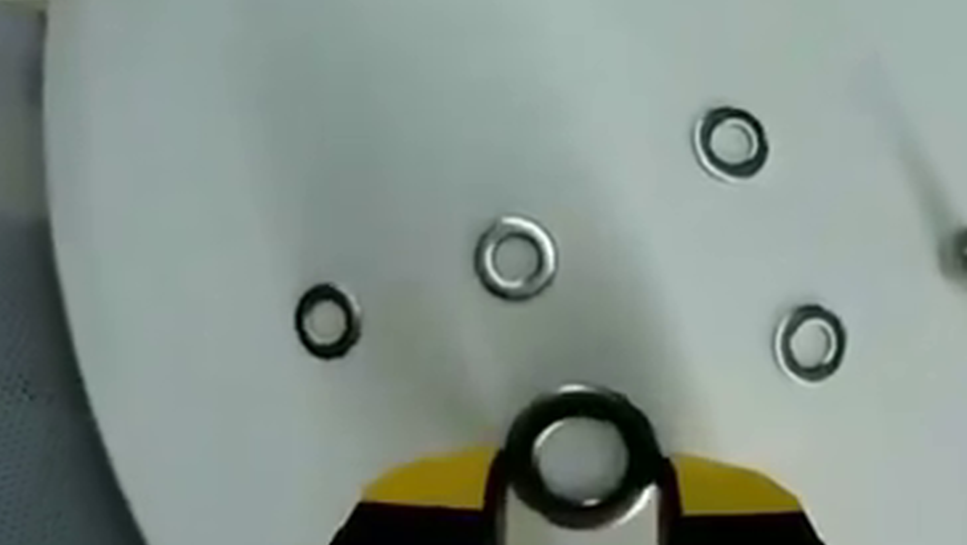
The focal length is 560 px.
Q: To grasp the small washer located at (522,229), what opening width is needed, in cm?
A: approximately 1.9 centimetres
